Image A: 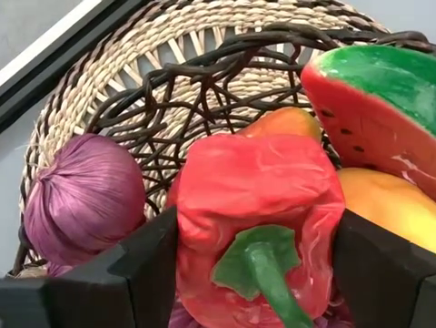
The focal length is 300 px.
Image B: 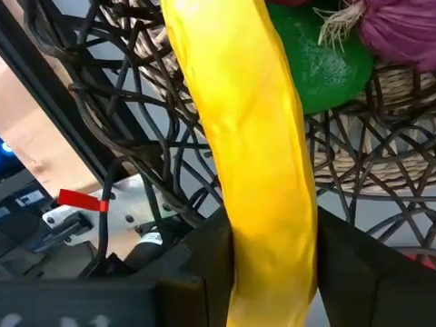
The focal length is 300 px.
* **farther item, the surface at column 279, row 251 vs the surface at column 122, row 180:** The surface at column 122, row 180.
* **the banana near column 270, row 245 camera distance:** 9 centimeters.
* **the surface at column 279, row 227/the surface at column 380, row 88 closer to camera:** The surface at column 279, row 227.
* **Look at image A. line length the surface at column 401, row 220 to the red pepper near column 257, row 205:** 7 centimeters.
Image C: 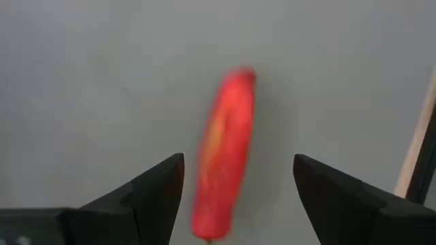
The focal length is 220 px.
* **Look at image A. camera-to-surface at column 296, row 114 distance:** 16 centimeters.
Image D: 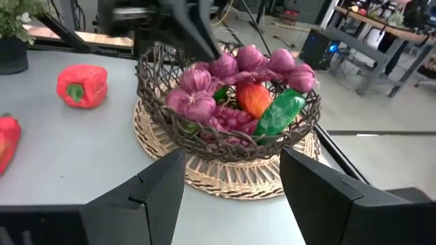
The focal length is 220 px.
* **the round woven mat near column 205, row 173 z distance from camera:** 34 centimeters.
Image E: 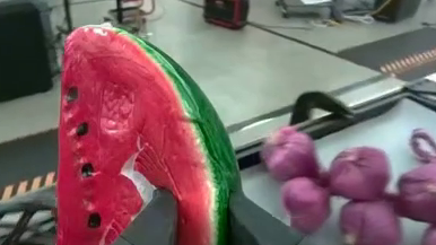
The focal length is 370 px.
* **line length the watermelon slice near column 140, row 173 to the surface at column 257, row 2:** 469 centimeters.
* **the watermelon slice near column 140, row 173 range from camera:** 11 centimeters.
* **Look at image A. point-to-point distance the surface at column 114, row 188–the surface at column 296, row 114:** 10 centimeters.
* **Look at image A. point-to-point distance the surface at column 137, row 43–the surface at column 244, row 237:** 20 centimeters.
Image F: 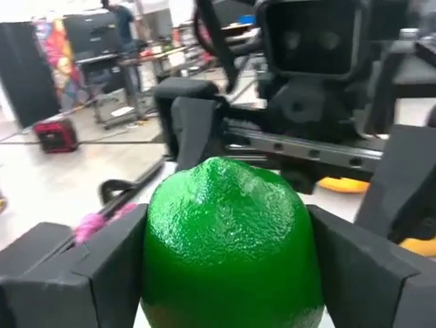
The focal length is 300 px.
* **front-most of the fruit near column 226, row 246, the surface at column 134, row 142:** The fruit near column 226, row 246.
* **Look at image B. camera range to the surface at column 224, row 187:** 9 centimeters.
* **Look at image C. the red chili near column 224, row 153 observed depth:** 14 centimeters.
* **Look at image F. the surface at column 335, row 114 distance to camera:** 15 centimeters.
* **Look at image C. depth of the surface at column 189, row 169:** 17 centimeters.
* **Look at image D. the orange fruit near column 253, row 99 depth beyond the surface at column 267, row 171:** 6 centimeters.
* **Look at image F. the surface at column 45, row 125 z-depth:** 335 centimeters.
